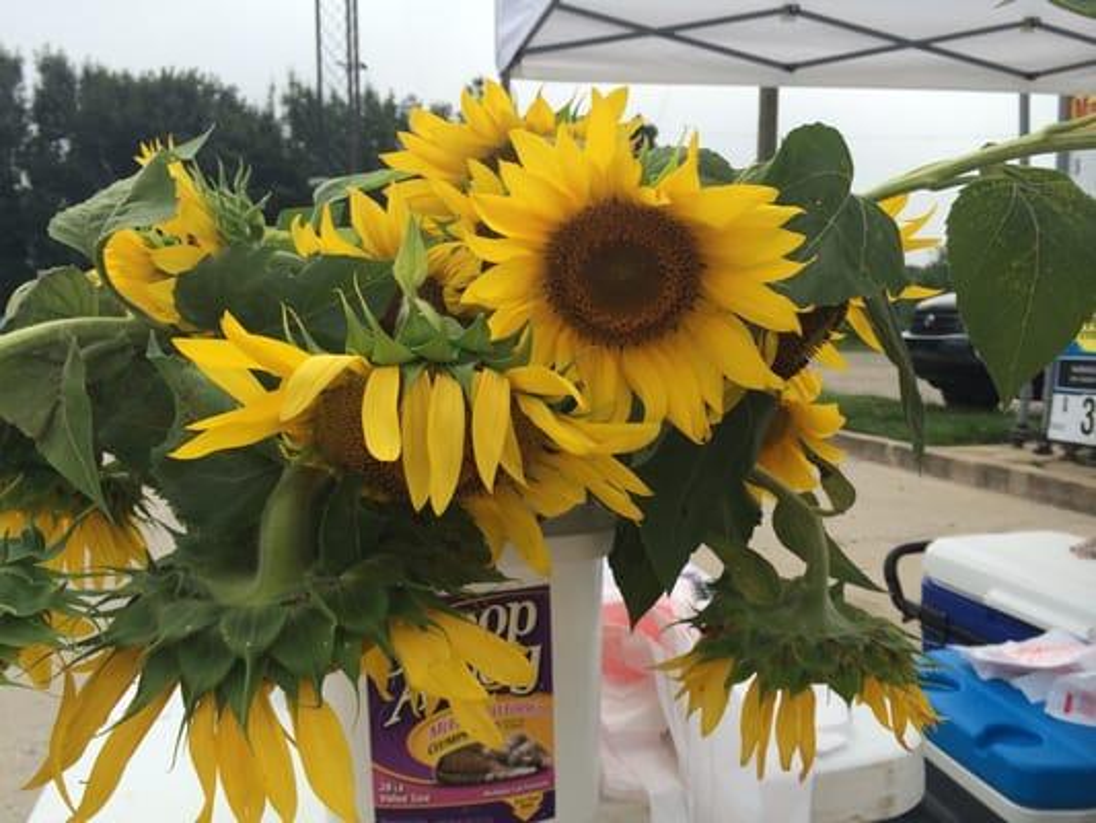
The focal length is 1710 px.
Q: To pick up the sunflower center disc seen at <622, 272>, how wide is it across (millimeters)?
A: About 83 mm across.
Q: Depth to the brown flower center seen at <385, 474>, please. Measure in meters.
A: 0.847 m.
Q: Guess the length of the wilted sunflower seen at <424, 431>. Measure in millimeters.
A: 234 mm, roughly.
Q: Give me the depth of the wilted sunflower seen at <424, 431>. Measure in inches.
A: That's 31.6 in.
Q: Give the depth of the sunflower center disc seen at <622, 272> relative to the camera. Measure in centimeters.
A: I'd say 93.3 cm.
